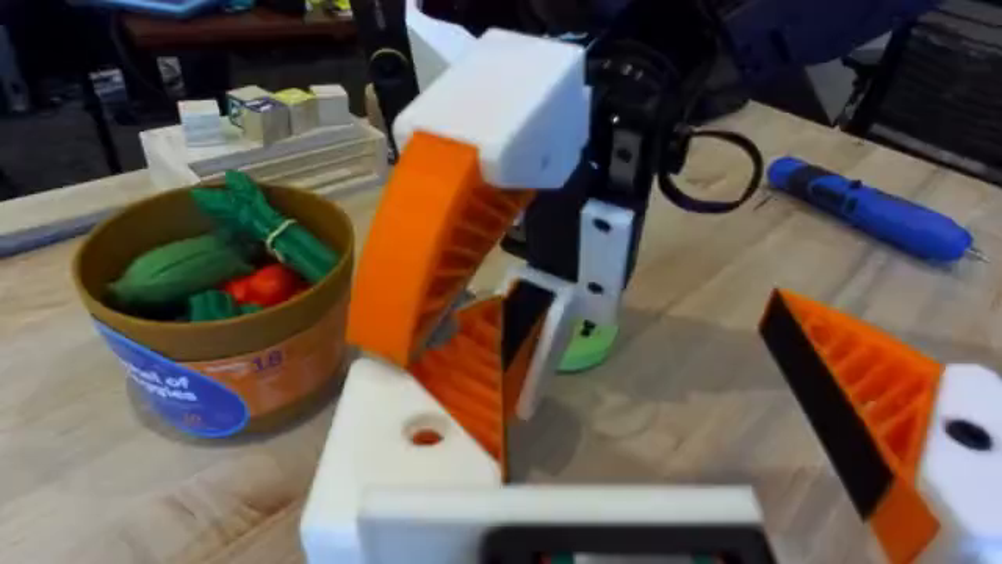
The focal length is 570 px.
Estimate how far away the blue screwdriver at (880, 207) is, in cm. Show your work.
Actual size ~ 4.4 cm
Opposite edges: (870, 233), (886, 193)
Size in pixels = sqrt((886 - 870)**2 + (233 - 193)**2) = 43 px
Distance from the camera = focal length * actual size / size in pixels = 570 * 4.4 / 43 = 58.3 cm
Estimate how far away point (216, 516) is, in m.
0.290
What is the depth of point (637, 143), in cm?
19.3
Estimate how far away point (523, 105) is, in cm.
14.4
